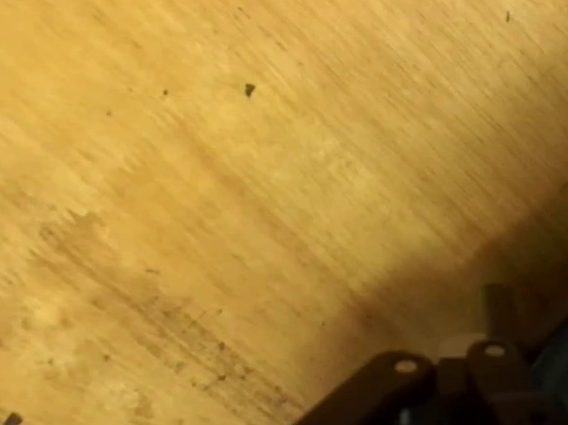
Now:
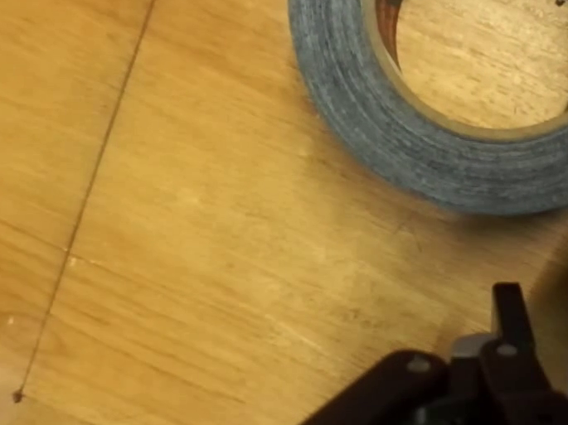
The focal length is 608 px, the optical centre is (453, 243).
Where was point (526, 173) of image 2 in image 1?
out of view
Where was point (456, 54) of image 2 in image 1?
out of view
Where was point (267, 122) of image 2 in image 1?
out of view
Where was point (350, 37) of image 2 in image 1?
out of view
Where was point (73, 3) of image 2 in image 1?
out of view
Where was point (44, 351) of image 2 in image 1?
out of view
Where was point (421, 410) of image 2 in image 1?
on the gripper
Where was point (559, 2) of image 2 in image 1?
out of view
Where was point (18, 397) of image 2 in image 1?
out of view
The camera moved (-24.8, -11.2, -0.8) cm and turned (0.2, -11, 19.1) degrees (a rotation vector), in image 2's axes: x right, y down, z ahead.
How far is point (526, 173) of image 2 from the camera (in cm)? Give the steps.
Match in image 1: out of view, so can't triangulate
Depth ≈ 18.2 cm
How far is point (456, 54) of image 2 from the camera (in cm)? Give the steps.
Match in image 1: out of view, so can't triangulate
Depth ≈ 22.7 cm
